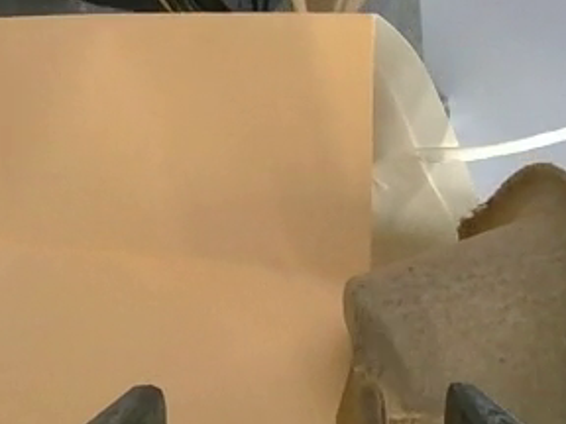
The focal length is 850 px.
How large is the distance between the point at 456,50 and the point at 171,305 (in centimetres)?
69.0

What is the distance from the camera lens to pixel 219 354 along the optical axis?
18.4 centimetres

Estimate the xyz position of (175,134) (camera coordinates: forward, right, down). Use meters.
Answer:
(0.211, -0.026, -0.019)

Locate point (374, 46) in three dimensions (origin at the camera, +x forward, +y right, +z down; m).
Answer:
(0.208, 0.022, -0.040)

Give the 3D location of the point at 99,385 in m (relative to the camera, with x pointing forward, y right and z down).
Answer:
(0.193, -0.042, 0.040)

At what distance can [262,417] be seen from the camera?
173 millimetres

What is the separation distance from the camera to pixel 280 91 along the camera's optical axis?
0.679 feet

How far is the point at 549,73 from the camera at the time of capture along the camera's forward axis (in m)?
0.790

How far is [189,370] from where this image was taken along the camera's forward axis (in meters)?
0.185

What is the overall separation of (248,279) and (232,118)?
1.64 inches

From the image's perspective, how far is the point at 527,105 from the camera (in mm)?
816

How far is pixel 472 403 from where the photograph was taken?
124 mm

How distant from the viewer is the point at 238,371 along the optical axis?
0.590 ft

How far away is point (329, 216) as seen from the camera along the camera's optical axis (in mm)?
188
